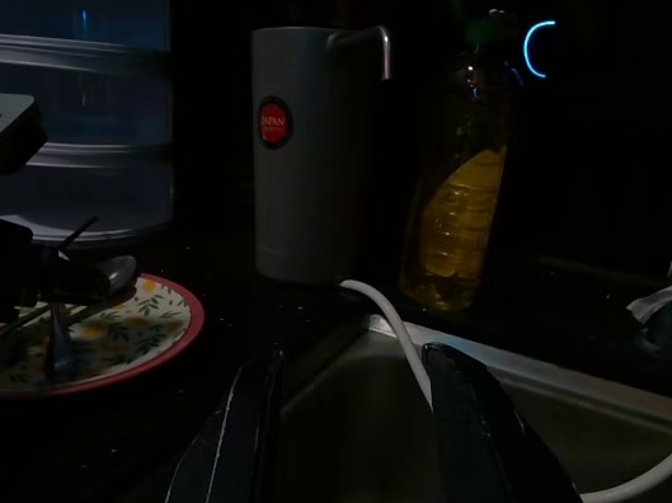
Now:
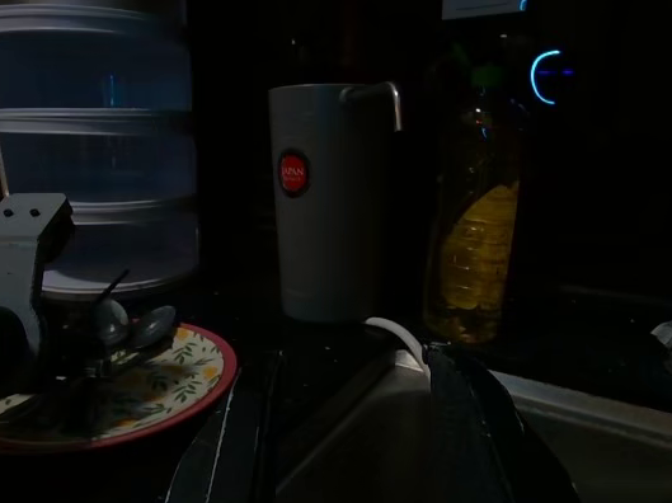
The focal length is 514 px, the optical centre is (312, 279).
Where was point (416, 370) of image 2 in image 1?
[389, 335]
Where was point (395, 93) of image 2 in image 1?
[385, 38]
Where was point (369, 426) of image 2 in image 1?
[338, 388]
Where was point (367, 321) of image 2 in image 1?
[343, 284]
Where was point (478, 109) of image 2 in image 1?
[470, 67]
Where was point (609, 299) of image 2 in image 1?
[586, 273]
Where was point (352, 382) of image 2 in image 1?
[323, 344]
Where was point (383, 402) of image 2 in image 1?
[353, 365]
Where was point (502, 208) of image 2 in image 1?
[487, 174]
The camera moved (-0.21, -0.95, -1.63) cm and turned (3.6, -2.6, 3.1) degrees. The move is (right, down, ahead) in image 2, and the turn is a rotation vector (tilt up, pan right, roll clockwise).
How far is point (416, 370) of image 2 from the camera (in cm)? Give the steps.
Same point in image 1: (389, 335)
Lens distortion: small
With the camera's turn undone = (389, 335) rotated by (-3.6, 2.6, -3.1) degrees = (418, 364)
Shift in y = 364 − 370 = -6 px, too small to triangulate
Depth by eye ≈ 50.2 cm
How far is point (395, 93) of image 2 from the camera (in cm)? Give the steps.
Same point in image 1: (385, 38)
Lens distortion: small
With the camera's turn undone = (385, 38) rotated by (-3.6, 2.6, -3.1) degrees = (395, 71)
Shift in y = 71 − 93 = -22 px
Pixels from centre = 71 − 279 = -208 px
Depth = (focal length × move down − pixels from centre × move ahead) / shift = (514 × (-0.95) − (-208) × (-1.63)) / (-22) = (-488.3 − 339.04) / (-22) = -827.34 / (-22) = 37.6 cm
